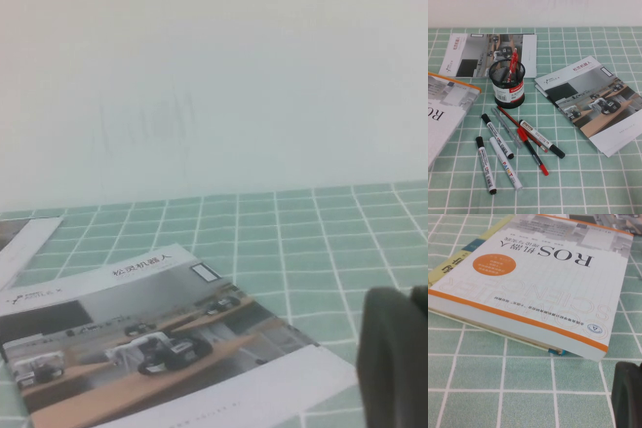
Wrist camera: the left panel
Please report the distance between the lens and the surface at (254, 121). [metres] 0.774m
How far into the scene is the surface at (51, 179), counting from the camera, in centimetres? 82.1cm
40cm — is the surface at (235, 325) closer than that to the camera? nope
